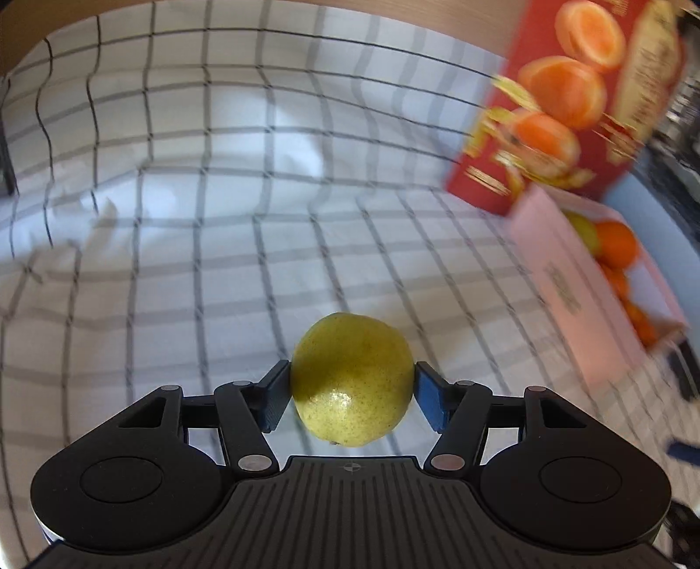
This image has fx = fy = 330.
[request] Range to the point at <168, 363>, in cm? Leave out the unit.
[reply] 16.6
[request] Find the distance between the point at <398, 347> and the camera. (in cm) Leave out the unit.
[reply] 13.0
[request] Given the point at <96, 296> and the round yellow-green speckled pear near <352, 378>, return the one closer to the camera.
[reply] round yellow-green speckled pear near <352, 378>
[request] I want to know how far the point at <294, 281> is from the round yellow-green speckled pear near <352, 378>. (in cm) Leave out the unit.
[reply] 11.3
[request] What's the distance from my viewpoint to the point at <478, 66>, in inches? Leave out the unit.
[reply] 10.6
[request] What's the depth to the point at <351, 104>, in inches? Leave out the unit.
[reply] 10.0
